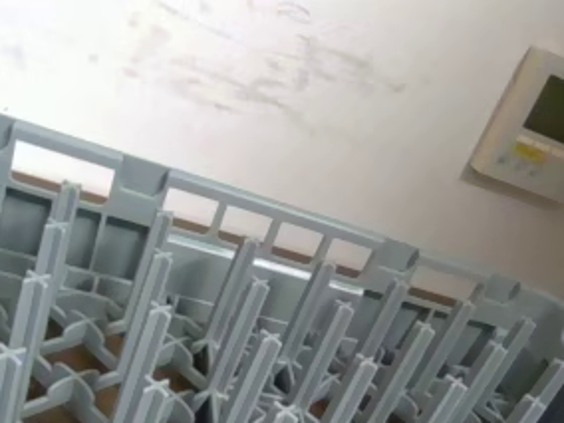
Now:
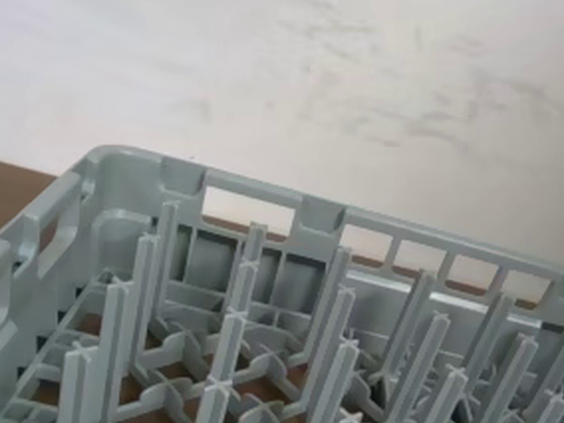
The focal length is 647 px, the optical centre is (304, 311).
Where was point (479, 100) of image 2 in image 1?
[310, 69]
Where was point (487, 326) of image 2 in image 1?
[309, 293]
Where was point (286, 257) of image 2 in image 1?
[107, 220]
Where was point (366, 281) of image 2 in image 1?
[191, 246]
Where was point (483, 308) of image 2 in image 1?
[306, 275]
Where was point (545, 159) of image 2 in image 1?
[372, 133]
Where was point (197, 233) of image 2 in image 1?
[6, 191]
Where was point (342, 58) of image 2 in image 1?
[171, 14]
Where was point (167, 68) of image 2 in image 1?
out of view
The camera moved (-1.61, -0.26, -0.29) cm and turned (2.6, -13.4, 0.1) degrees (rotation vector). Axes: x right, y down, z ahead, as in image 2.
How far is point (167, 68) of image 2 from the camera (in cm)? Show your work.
Match in image 1: out of view, so can't triangulate
Estimated depth: about 56.1 cm
